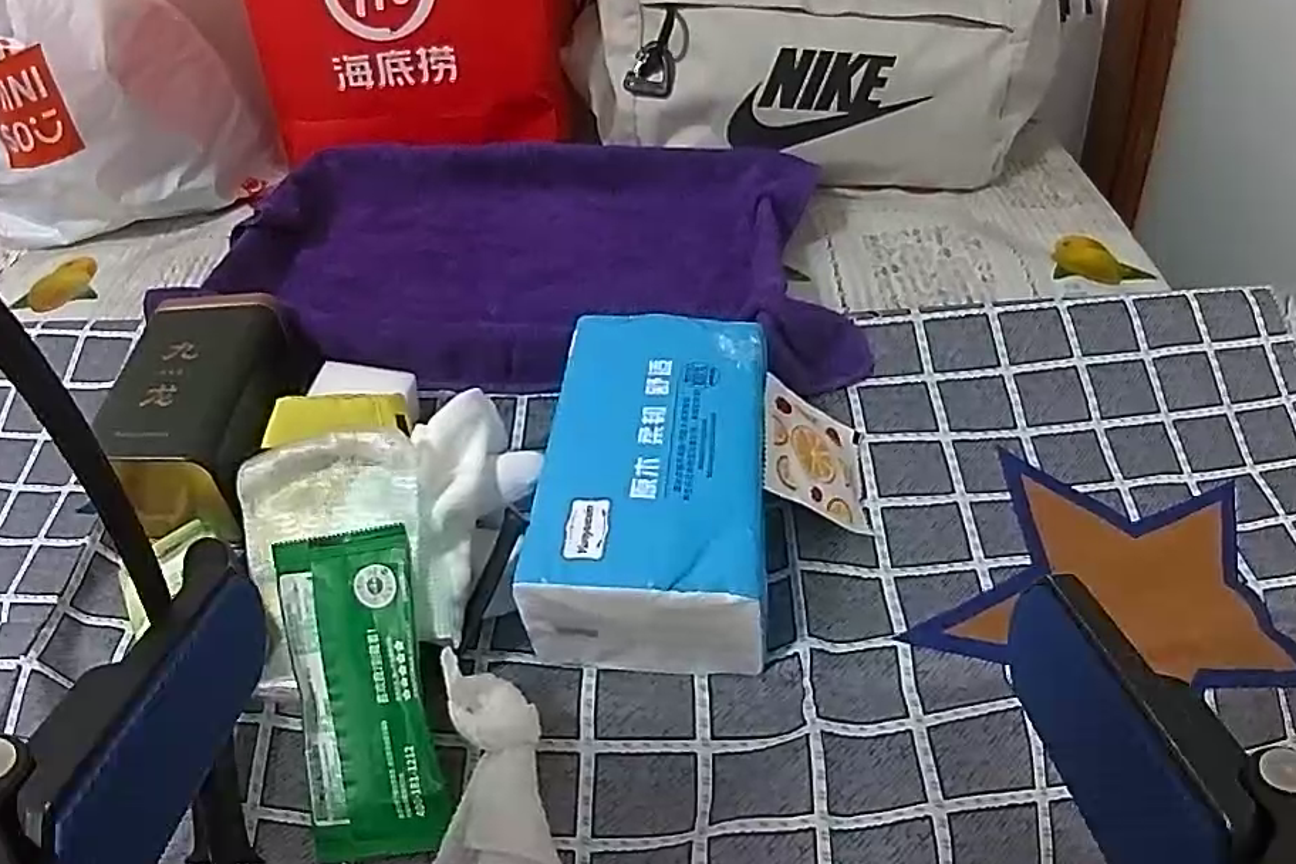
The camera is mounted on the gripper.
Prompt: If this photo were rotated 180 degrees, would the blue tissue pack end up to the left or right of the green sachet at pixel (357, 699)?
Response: left

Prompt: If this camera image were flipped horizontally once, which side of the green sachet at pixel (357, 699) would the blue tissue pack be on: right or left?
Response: left

